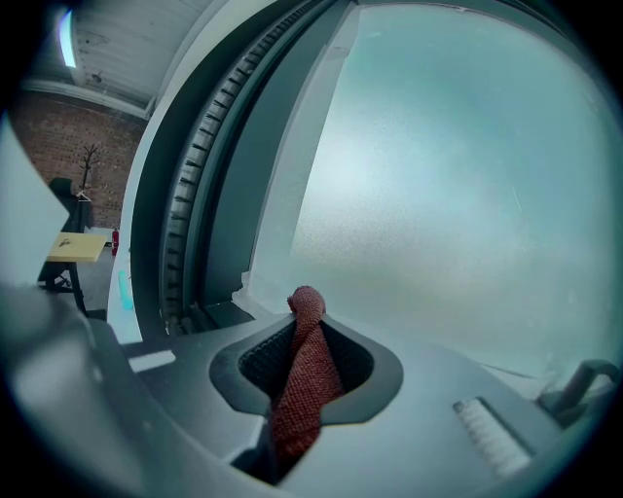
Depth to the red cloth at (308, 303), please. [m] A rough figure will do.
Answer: 0.10 metres
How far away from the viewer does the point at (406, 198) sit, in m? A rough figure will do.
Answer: 0.09 metres
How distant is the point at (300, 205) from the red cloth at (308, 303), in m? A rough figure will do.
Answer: 0.08 metres
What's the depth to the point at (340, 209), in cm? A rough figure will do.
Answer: 11 centimetres
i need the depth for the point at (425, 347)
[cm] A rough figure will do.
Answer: 8 centimetres
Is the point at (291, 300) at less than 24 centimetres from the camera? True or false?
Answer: true
